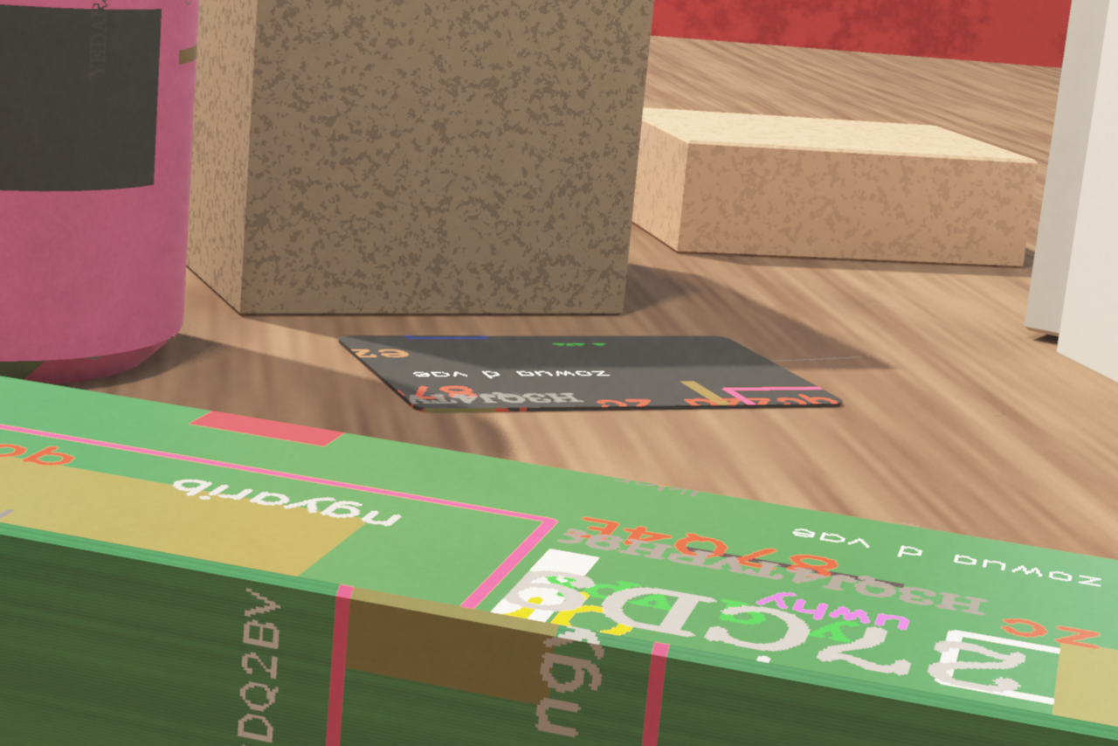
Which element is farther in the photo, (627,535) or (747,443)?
(747,443)

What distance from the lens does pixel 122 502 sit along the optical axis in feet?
0.64

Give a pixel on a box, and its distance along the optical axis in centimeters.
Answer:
(830,189), 54.9 centimeters

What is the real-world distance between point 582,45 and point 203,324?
9.9cm

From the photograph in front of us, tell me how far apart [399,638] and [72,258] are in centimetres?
19.4

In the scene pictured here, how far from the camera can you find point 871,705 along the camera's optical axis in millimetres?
168

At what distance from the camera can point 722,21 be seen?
3186mm

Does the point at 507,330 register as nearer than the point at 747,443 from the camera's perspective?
No

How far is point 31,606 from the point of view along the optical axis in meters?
0.19

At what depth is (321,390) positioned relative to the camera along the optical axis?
1.238 ft

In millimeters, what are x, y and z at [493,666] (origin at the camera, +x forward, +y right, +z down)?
(176, -5, 25)

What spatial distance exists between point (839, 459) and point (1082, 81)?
0.465 ft

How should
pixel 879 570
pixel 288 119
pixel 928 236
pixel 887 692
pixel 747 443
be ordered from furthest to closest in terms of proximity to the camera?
pixel 928 236
pixel 288 119
pixel 747 443
pixel 879 570
pixel 887 692

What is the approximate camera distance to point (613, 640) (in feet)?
0.57

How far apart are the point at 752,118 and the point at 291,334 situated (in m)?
0.22

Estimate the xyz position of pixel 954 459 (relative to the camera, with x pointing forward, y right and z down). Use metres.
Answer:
(0.371, 0.070, 0.015)

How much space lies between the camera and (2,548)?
18.6 centimetres

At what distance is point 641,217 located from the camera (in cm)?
57.4
